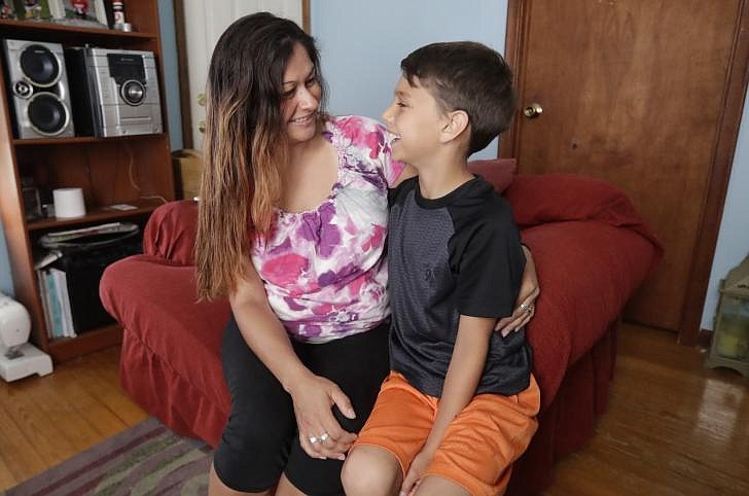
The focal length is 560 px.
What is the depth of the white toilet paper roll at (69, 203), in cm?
213.5
